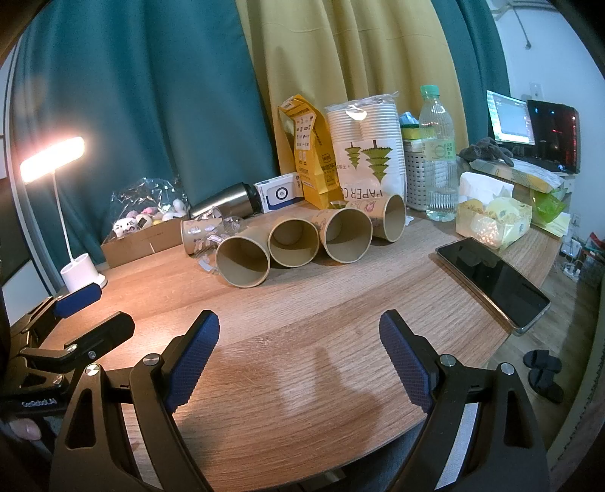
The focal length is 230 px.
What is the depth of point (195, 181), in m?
0.537
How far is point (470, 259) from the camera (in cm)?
23.2
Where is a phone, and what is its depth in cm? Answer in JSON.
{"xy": [482, 279], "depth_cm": 19.8}
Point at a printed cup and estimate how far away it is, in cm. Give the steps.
Location: (381, 217)
Edges: (374, 198), (380, 237)
Size in the image = √((380 − 374)² + (237 − 198)²) = 39 px
Real size ≈ 5.7 cm
Distance = focal length × real size / size in the image = 230 × 5.7 / 39 = 33.6 cm
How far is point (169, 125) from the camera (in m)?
0.449
